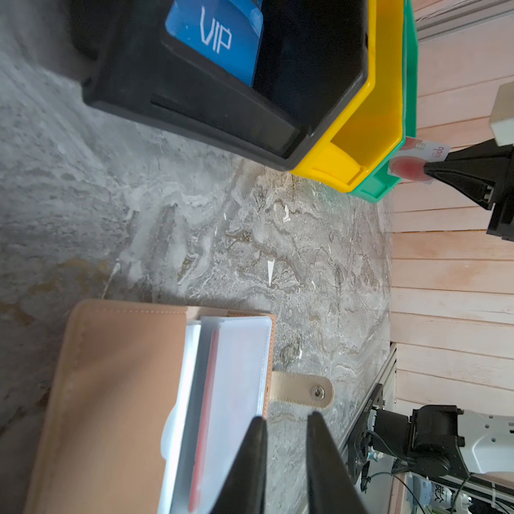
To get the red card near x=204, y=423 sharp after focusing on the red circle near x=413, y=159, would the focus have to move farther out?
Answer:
no
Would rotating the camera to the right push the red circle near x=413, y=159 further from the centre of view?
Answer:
no
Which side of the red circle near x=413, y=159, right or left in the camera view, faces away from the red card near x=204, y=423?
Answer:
right
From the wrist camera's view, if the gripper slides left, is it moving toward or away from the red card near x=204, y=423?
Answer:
toward
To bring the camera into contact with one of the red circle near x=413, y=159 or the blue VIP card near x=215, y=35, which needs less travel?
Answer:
the blue VIP card
